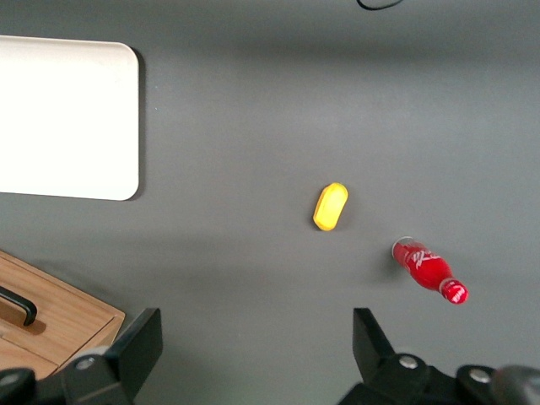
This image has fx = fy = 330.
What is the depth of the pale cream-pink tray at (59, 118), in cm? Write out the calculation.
Actual size ≈ 26.5 cm
Edges: (69, 40), (69, 197)
Apparent size = 197 − 40 = 157 px
Depth = focal length × actual size / apparent size = 330 × 26.5 / 157 = 55.7 cm
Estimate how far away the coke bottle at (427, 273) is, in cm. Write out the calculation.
Actual size ≈ 5.1 cm
Edges: (418, 283), (443, 258)
Apparent size = √((443 − 418)² + (283 − 258)²) = 35 px
Depth = focal length × actual size / apparent size = 330 × 5.1 / 35 = 48.1 cm
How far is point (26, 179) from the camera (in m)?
0.574
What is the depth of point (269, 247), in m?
0.586
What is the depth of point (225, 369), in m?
0.628
